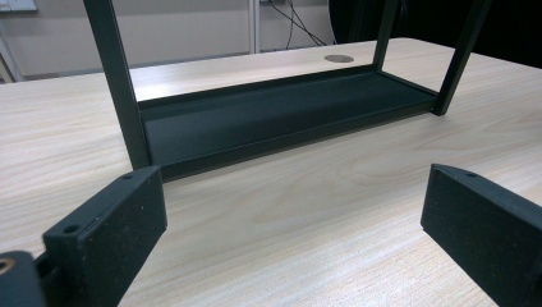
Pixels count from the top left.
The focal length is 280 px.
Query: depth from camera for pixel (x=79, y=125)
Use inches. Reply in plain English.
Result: The range from the camera to pixel (x=79, y=125) is 8.8 inches.
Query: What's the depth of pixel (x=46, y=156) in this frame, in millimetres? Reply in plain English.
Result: Pixel (x=46, y=156) has a depth from the camera of 185 millimetres.
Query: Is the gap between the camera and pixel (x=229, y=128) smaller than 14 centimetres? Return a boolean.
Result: false
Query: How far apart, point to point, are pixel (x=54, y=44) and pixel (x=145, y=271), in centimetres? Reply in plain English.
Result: The actual distance between pixel (x=54, y=44) and pixel (x=145, y=271) is close to 146.9 centimetres.
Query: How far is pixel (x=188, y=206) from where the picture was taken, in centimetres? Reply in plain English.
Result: The distance from the camera to pixel (x=188, y=206) is 14.6 centimetres.
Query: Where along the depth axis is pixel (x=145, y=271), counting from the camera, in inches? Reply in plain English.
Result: In this image, the depth of pixel (x=145, y=271) is roughly 4.5 inches.
